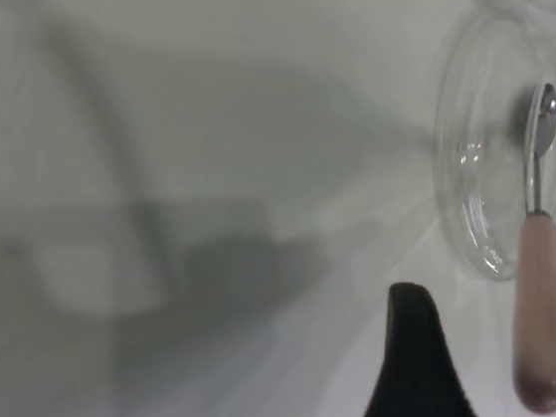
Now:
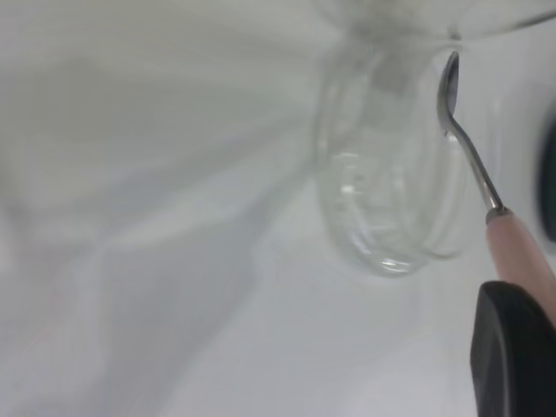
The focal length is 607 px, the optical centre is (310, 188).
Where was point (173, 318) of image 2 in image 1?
[306, 287]
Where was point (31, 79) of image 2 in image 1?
[211, 10]
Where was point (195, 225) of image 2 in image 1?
[332, 190]
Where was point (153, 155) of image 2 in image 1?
[305, 110]
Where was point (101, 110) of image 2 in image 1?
[266, 55]
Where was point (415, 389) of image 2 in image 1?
[497, 391]
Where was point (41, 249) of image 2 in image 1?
[203, 195]
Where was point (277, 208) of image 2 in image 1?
[400, 183]
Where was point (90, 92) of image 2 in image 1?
[258, 33]
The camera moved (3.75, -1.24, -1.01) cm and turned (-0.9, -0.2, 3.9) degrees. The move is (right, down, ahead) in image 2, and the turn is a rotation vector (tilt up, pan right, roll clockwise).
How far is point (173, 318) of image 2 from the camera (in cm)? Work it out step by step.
Match in image 1: (306, 287)
Lens distortion: small
Corrected for the turn = (306, 287) rotated by (0.9, 0.2, -3.9) degrees = (315, 277)
Shift in x = 315 - 173 = 142 px
Pixels from centre = 315 - 310 = 5 px
Depth = (focal length * move right - pixels from centre * move ahead) / shift = (607 * 3.75 - 5 * (-1.01)) / 142 = (2276.25 - (-5.05)) / 142 = 2281.3 / 142 = 16.1 cm
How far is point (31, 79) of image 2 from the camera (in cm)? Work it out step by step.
Match in image 1: (211, 10)
Lens distortion: small
Corrected for the turn = (211, 10) rotated by (0.9, 0.2, -3.9) degrees = (200, 7)
Shift in x = 200 - 31 = 169 px
Pixels from centre = 200 - 310 = -110 px
Depth = (focal length * move right - pixels from centre * move ahead) / shift = (607 * 3.75 - (-110) * (-1.01)) / 169 = (2276.25 - 111.1) / 169 = 2165.15 / 169 = 12.8 cm
